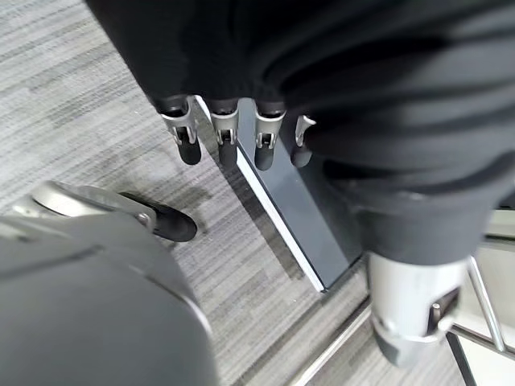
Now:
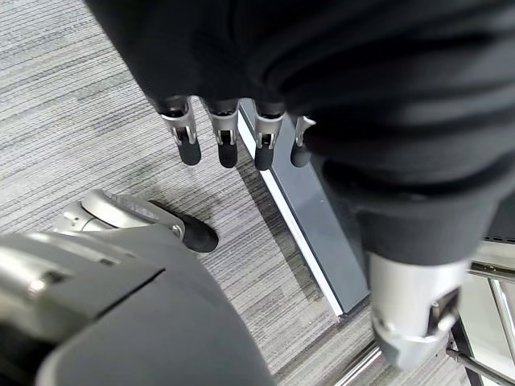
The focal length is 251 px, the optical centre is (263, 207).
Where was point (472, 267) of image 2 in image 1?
hidden
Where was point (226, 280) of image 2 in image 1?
[209, 267]
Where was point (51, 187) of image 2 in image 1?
[12, 186]
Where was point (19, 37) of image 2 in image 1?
out of view
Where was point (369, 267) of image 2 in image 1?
on the gripper
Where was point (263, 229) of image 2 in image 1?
[242, 214]
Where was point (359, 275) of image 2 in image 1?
[337, 251]
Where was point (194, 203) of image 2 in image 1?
[168, 192]
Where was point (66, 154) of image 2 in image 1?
[23, 150]
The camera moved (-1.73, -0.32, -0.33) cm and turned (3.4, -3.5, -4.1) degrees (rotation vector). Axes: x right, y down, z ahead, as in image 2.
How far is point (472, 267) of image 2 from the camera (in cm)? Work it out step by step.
Same point in image 1: hidden, so can't triangulate
Depth by eye: about 64.8 cm
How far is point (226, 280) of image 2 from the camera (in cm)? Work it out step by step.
Same point in image 1: (209, 267)
Lens distortion: small
Corrected for the turn = (209, 267) rotated by (-3.4, 3.5, 4.1) degrees = (219, 279)
Shift in x = 219 - 226 = -7 px, too small to triangulate
Depth by eye: about 61.8 cm
